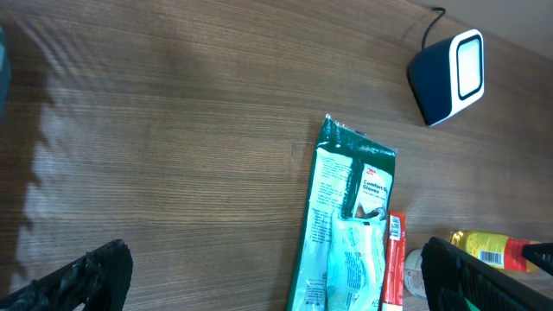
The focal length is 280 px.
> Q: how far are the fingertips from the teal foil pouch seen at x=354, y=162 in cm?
30
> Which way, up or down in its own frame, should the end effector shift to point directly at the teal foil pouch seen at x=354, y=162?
down
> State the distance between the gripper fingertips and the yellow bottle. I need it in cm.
43
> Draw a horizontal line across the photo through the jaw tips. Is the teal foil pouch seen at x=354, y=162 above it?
yes
